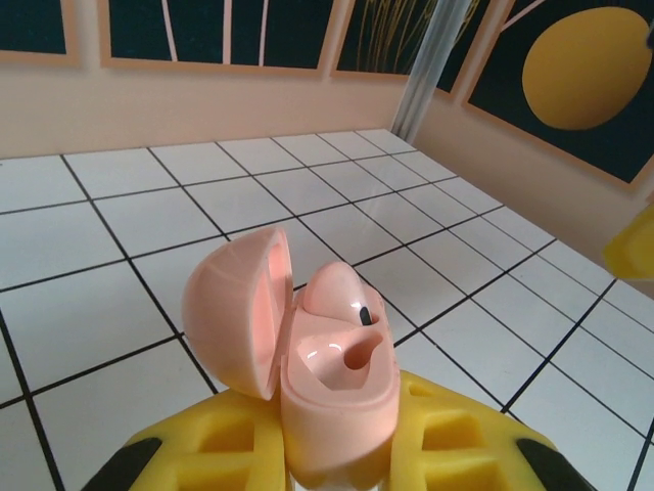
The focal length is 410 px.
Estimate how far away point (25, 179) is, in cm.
41.3
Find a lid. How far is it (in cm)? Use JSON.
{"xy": [237, 301], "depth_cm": 6.3}
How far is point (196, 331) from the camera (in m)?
0.066
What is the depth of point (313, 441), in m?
0.062
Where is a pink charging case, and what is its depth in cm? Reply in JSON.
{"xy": [258, 340], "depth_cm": 6.5}
